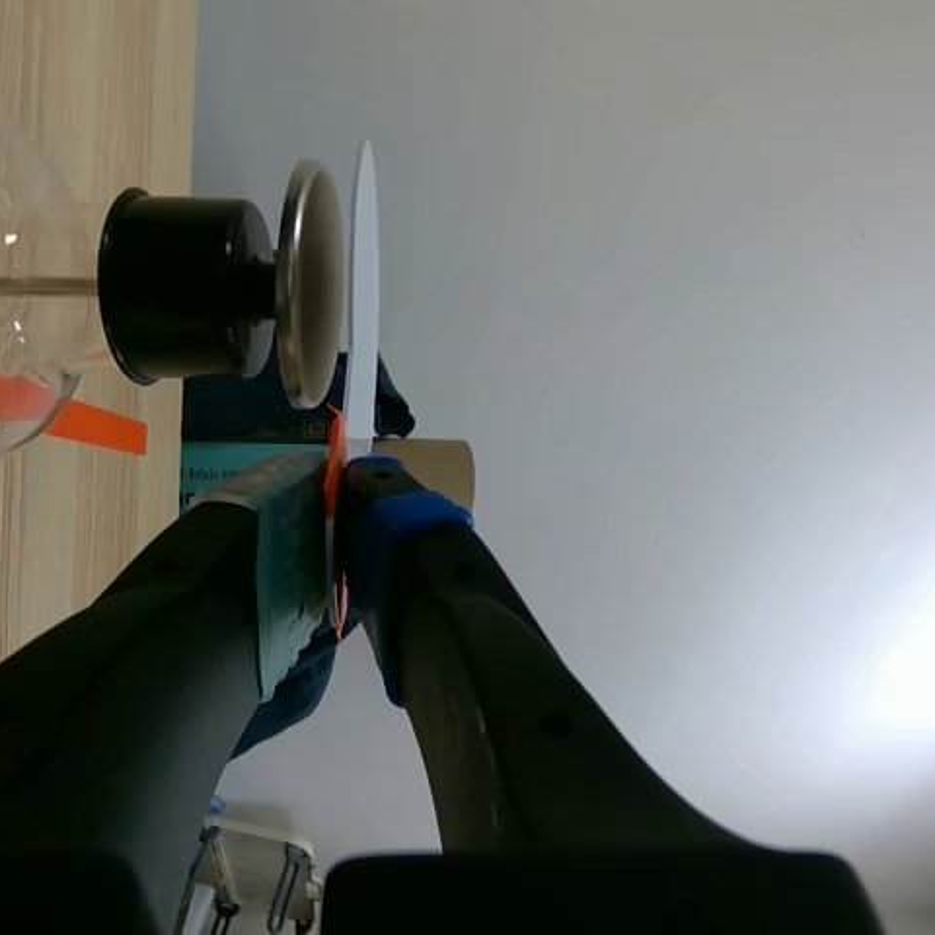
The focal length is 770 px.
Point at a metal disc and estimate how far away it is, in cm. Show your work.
Position in the image: (308, 248)
Edges: (305, 408), (313, 163)
Size in the image = √((313 − 305)² + (408 − 163)²) = 245 px
True size ≈ 4.6 cm
Depth = focal length × true size / size in the image = 770 × 4.6 / 245 = 14.5 cm
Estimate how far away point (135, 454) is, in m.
0.44
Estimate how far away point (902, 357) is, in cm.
103.8
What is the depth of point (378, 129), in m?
0.90
